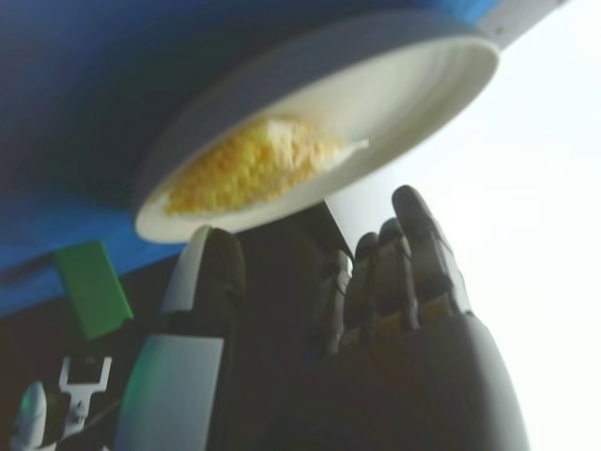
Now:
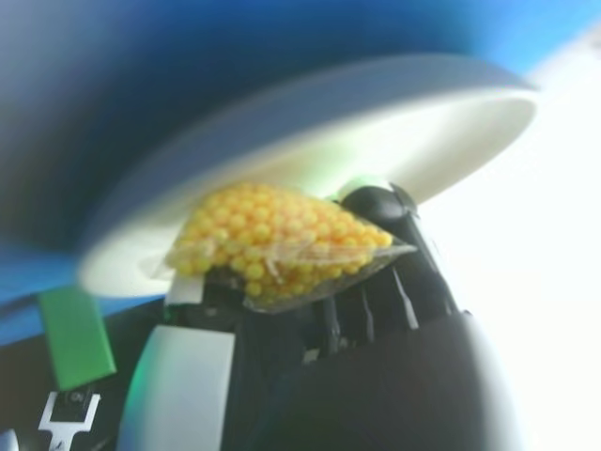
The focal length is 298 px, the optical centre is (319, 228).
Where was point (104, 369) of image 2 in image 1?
[123, 317]
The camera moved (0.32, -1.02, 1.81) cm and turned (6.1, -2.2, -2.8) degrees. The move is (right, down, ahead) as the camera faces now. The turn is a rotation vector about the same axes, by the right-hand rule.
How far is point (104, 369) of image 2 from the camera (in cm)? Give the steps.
Match in image 1: (123, 317)
Lens distortion: too large to triangulate
Depth ≈ 17.8 cm
